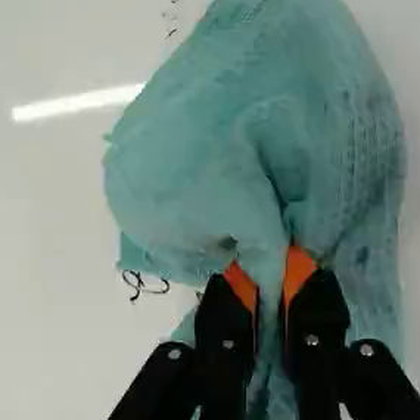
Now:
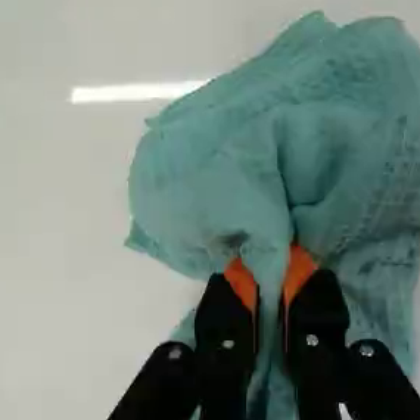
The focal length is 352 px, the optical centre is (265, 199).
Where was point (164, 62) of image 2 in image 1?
out of view
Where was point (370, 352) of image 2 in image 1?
on the gripper
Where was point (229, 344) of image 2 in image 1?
on the gripper
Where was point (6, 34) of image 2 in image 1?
out of view
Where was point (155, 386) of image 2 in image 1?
on the gripper
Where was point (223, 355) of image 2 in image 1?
on the gripper
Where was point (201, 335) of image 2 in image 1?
on the gripper
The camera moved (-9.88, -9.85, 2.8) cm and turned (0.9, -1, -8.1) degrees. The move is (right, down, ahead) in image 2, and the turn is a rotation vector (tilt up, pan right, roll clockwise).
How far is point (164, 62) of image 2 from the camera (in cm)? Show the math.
In image 1: out of view, so can't triangulate
Depth by eye ≈ 24.0 cm
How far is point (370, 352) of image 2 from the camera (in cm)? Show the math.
In image 1: it moves with the camera, so can't triangulate
Depth by eye ≈ 12.1 cm
